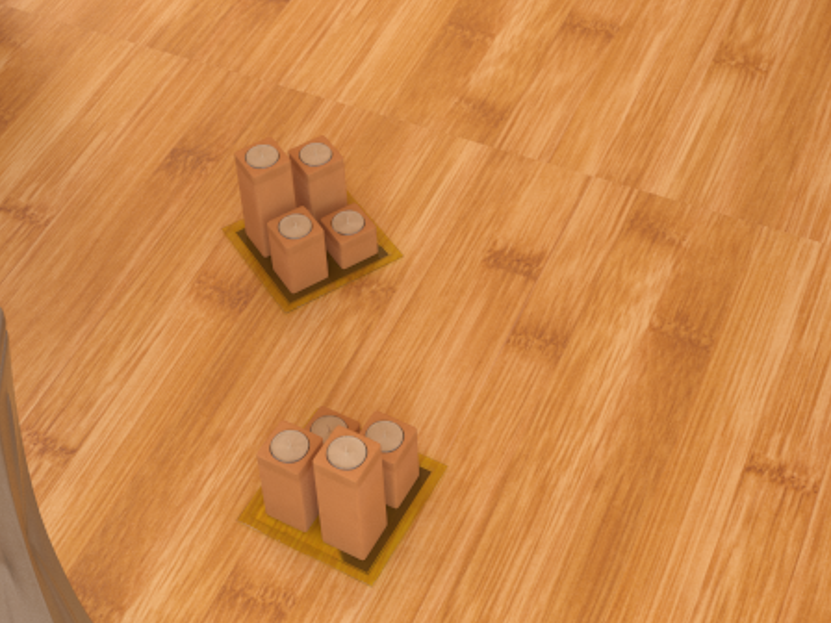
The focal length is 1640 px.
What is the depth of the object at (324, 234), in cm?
169.2
